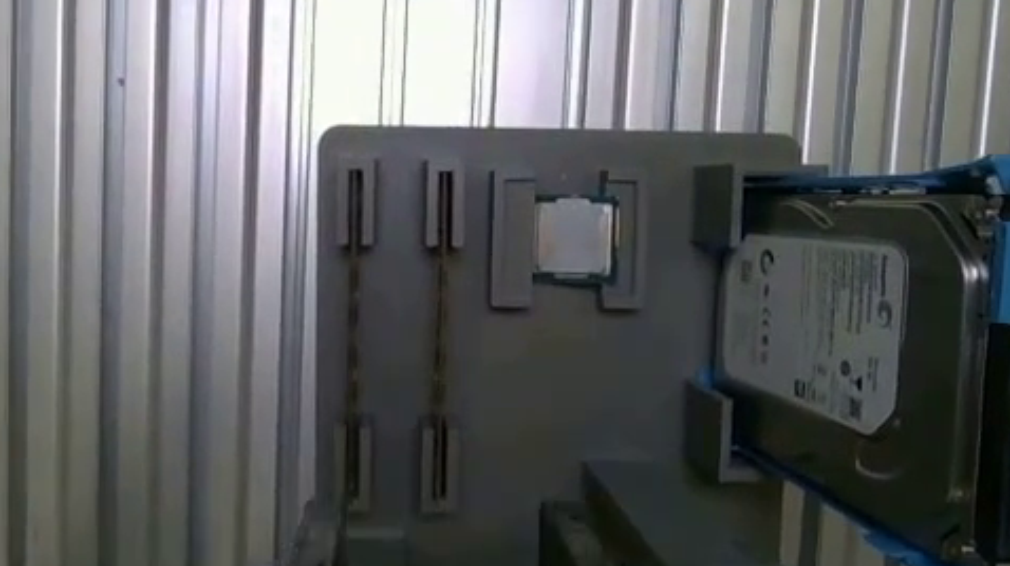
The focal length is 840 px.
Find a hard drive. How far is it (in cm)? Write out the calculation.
Location: (869, 370)
Endpoints: (872, 519), (888, 192)
Size in pixels = √((888 - 872)² + (519 - 192)²) = 327 px
Real size ≈ 9.8 cm
Depth = focal length × real size / size in pixels = 840 × 9.8 / 327 = 25.2 cm
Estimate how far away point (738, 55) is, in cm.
35.5
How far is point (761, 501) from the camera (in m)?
0.364
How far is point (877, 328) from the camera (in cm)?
24.7
